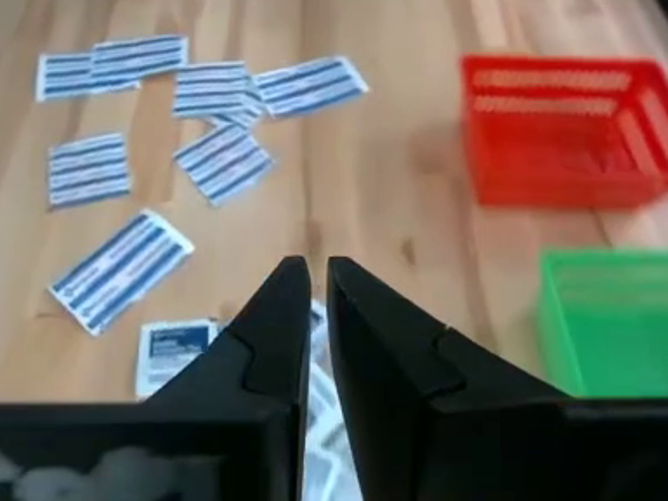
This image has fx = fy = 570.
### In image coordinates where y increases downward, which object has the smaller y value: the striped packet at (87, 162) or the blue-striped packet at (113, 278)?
the striped packet

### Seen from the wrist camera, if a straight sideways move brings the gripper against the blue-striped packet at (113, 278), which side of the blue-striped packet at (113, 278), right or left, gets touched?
right

